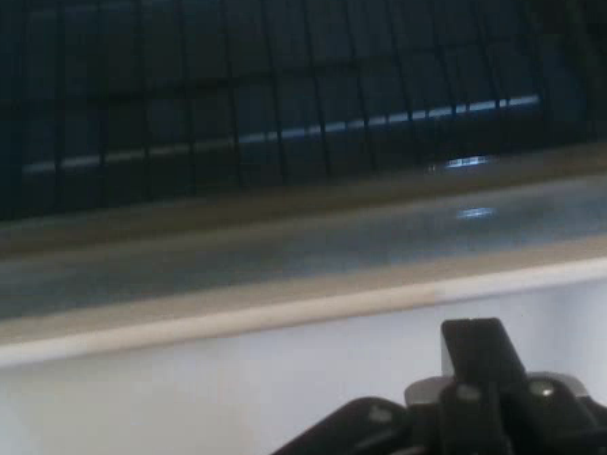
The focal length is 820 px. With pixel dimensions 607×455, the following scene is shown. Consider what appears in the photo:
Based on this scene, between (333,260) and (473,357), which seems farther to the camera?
(333,260)

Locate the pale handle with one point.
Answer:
(192, 322)

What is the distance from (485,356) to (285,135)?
1.079ft

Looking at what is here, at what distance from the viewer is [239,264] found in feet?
1.406

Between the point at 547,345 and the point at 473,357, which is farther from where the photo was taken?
the point at 547,345

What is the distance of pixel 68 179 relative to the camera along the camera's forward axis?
463mm

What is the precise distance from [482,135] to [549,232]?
70mm

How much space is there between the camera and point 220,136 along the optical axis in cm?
47.0

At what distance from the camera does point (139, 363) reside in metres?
0.424

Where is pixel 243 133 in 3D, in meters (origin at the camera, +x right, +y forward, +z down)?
(-0.034, 0.470, -0.054)

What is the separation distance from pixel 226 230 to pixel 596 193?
19.6cm

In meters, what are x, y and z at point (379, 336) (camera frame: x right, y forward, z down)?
(0.039, 0.424, 0.056)

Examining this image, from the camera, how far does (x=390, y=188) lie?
0.434m

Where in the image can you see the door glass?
(300, 250)

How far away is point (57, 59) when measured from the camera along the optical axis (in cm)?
49.9

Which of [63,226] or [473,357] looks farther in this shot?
[63,226]

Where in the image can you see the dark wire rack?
(232, 82)

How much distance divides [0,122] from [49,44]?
0.196ft

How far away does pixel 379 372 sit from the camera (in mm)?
416

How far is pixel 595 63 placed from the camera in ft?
1.557
